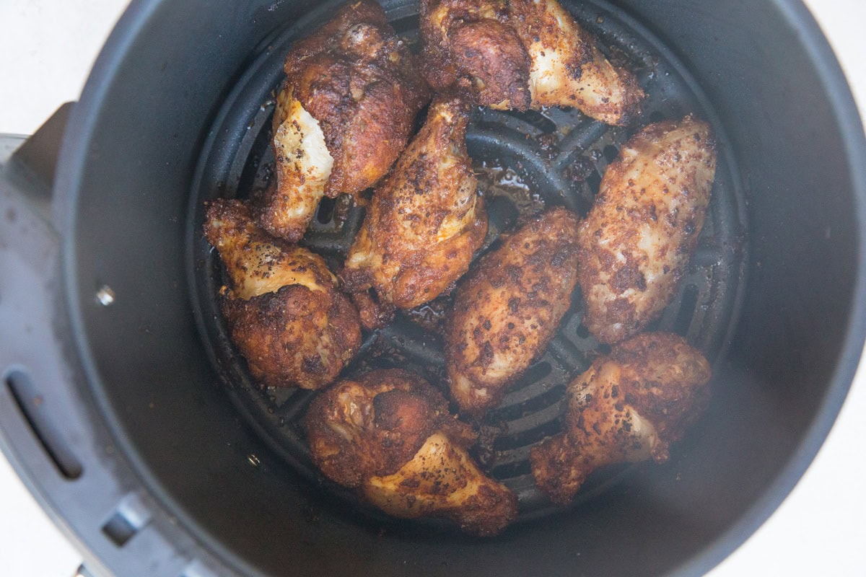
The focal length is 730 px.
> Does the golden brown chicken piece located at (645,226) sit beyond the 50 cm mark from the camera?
no
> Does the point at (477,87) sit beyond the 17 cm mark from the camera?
yes
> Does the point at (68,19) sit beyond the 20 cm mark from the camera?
yes
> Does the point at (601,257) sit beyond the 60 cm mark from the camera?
no
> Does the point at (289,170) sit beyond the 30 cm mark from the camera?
no
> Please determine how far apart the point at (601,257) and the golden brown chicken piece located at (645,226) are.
About 1.8 cm apart.
